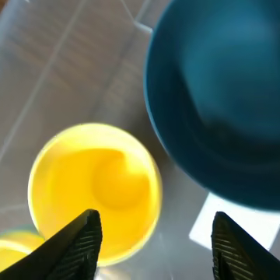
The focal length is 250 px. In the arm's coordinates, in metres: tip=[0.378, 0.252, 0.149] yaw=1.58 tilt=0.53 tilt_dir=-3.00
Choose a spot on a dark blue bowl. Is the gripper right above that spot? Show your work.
Dark blue bowl: pixel (272, 101)
Where the gripper would land: (165, 190)
Error right in the picture: about 0.093 m
Error up in the picture: about 0.080 m
Picture right, in the arm's axes = (cos(yaw), sin(yaw)) = (cos(1.58), sin(1.58)) = (-0.009, 1.000)
Picture up, in the arm's axes = (-sin(yaw), cos(yaw)) = (-1.000, -0.009)
Move = error right * picture right + error up * picture up = 0.093 * (-0.009, 1.000) + 0.080 * (-1.000, -0.009) = (-0.081, 0.092) m
Target = tip + move = (0.378, 0.252) + (-0.081, 0.092) = (0.297, 0.344) m
Distance to move = sqrt((-0.081)^2 + 0.092^2) = 0.123 m
Lined up (within 0.02 m)? 0.123 >= 0.02, so no
